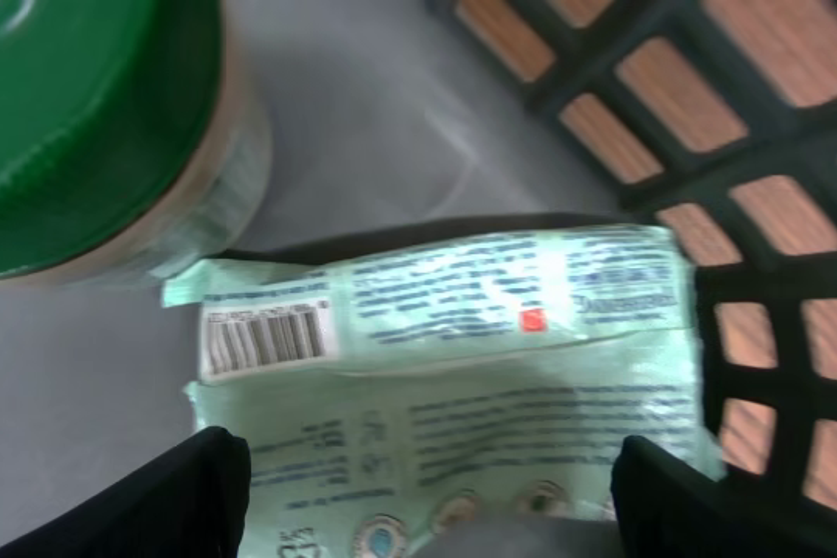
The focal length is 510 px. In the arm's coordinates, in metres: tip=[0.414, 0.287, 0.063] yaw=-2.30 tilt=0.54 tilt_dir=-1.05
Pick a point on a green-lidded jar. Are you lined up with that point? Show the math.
Green-lidded jar: at (68, 126)
Going straight down, the gripper lands at: (409, 436)
Gap right in the image ≈ -0.043 m
Gap up in the image ≈ 0.046 m
Image right, in the arm's axes = (cos(yaw), sin(yaw)) = (cos(-2.30), sin(-2.30)) = (-0.666, -0.746)
Image up, in the arm's axes = (-sin(yaw), cos(yaw)) = (0.746, -0.666)
Move = gap right × image right + gap up × image up = -0.043 × (-0.666, -0.746) + 0.046 × (0.746, -0.666) = (0.063, 0.001) m
Goal = tip + move = (0.414, 0.287) + (0.063, 0.001) = (0.477, 0.288) m
Distance to move = √(0.063² + 0.001²) = 0.063 m
Lined up (within 0.02 m)? 0.063 ≥ 0.02, so no
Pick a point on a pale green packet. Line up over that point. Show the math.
Pale green packet: at (440, 335)
Going straight down, the gripper lands at: (409, 436)
Gap right in the image ≈ 0.006 m
Gap up in the image ≈ 0.023 m
Image right, in the arm's axes = (cos(yaw), sin(yaw)) = (cos(-2.30), sin(-2.30)) = (-0.666, -0.746)
Image up, in the arm's axes = (-sin(yaw), cos(yaw)) = (0.746, -0.666)
Move = gap right × image right + gap up × image up = 0.006 × (-0.666, -0.746) + 0.023 × (0.746, -0.666) = (0.013, -0.020) m
Goal = tip + move = (0.414, 0.287) + (0.013, -0.020) = (0.427, 0.267) m
Distance to move = √(0.013² + (-0.020)²) = 0.024 m
Already lined up (within 0.02 m)? 0.024 ≥ 0.02, so no
